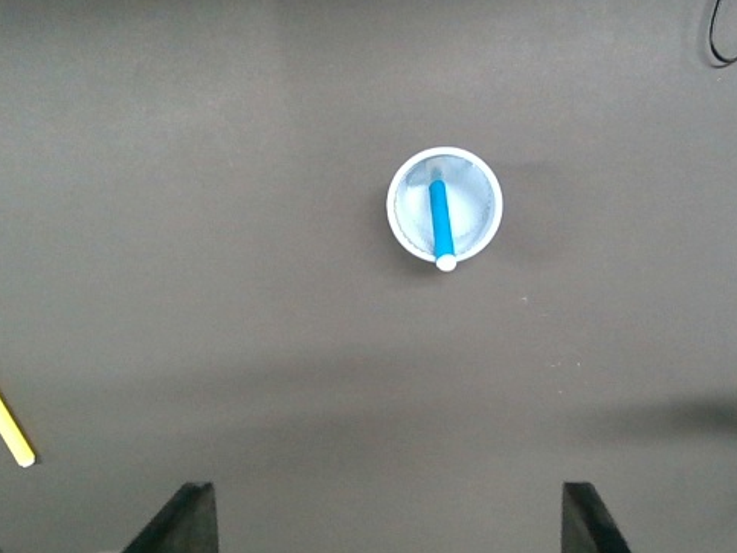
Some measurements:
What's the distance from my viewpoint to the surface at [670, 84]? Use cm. 51.1 centimeters.
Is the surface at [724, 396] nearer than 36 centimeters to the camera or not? Nope.
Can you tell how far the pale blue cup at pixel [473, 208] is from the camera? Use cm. 54.2 centimeters.
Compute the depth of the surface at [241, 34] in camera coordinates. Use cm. 55.5 centimeters.
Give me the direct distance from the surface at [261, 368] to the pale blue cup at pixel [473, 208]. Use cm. 27.1 centimeters.
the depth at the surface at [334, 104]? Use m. 0.556 meters.
